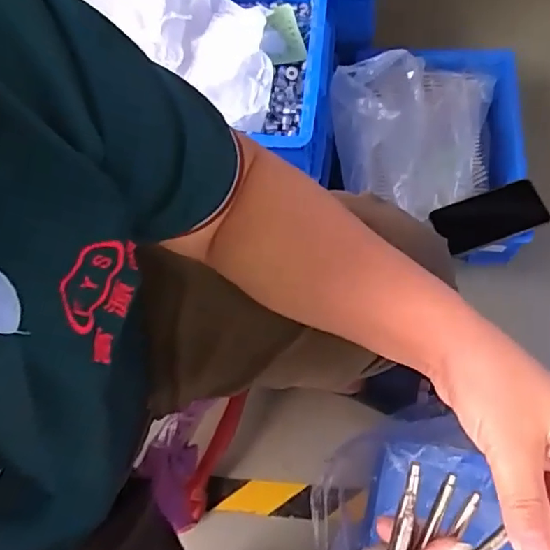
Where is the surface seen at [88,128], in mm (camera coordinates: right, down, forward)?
(-80, -64, 240)

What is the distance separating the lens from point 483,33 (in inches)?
46.48

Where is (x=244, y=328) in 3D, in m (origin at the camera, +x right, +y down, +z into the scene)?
(-0.022, 0.041, 0.447)

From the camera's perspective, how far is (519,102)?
0.808 m

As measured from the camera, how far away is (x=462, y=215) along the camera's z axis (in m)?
0.731

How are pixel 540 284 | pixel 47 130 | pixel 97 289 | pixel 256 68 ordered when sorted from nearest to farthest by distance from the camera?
pixel 47 130
pixel 97 289
pixel 256 68
pixel 540 284

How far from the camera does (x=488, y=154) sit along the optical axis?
31.71 inches

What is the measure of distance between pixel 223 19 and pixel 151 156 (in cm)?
42.5

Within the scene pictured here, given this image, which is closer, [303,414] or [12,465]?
[12,465]

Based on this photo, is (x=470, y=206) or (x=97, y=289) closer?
(x=97, y=289)

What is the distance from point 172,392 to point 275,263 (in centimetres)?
19.9

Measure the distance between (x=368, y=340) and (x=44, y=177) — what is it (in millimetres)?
210

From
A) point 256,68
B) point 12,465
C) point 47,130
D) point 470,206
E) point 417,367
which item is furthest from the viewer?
point 470,206

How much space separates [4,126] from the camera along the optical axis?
205mm

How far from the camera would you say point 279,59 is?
67.3 cm

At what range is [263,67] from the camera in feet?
2.031

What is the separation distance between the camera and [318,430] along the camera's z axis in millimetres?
788

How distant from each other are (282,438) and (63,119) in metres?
0.653

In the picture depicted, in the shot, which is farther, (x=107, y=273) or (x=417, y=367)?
(x=417, y=367)

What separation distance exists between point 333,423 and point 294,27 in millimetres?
549

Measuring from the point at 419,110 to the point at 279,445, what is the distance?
0.524 metres

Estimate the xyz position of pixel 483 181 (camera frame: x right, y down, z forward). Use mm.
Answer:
(322, -143, 790)

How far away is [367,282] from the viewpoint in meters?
0.318
